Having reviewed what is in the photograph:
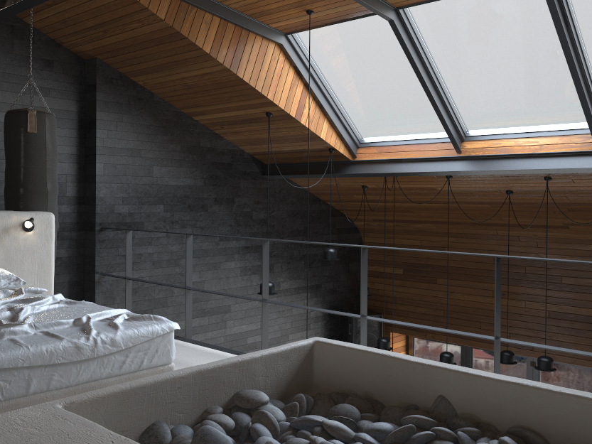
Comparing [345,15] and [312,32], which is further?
[312,32]

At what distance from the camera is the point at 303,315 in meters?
8.80

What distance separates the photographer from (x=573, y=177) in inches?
242

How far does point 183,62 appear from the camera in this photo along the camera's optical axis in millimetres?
5894

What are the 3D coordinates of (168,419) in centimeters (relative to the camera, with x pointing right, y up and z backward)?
(-46, -71, -227)

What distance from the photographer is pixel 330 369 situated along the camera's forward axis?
2827 millimetres

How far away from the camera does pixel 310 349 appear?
2.85m

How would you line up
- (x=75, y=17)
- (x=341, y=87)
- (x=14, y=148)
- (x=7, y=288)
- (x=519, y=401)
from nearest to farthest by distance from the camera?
1. (x=519, y=401)
2. (x=7, y=288)
3. (x=14, y=148)
4. (x=75, y=17)
5. (x=341, y=87)

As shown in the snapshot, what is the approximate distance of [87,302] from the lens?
3.46 meters

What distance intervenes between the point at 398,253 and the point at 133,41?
5.22 meters

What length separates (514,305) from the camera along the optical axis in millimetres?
8266

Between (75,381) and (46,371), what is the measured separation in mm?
142

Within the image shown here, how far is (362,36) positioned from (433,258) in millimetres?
4029

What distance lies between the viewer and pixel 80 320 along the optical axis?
2.88 meters

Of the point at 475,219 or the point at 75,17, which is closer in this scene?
the point at 75,17

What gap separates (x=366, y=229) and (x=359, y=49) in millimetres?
3936

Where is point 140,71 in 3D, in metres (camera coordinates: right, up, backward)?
(-1.58, 1.53, -6.33)

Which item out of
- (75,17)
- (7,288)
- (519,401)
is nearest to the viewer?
(519,401)

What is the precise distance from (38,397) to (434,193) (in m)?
5.83

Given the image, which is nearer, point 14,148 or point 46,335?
point 46,335

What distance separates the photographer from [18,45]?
5.86 meters

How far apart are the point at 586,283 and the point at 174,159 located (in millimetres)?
5102

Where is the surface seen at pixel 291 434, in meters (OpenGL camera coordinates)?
(-0.02, -0.76, -2.27)
